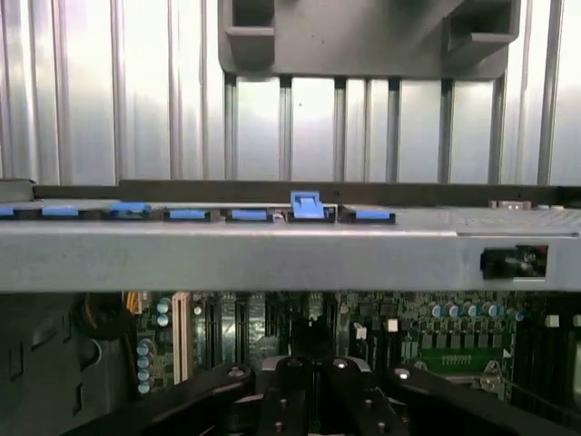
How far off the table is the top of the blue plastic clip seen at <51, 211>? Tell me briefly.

It reaches 14.5 cm.

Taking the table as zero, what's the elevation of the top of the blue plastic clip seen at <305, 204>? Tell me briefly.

Its top is 14.1 cm up.

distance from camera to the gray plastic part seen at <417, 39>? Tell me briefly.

Maybe 25.2 cm.

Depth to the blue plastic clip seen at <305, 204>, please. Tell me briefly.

Somewhere near 13.0 cm.

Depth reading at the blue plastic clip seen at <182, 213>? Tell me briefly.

The blue plastic clip seen at <182, 213> sits about 11.6 cm away.

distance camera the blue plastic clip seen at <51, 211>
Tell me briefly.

The camera is 11.5 cm from the blue plastic clip seen at <51, 211>.

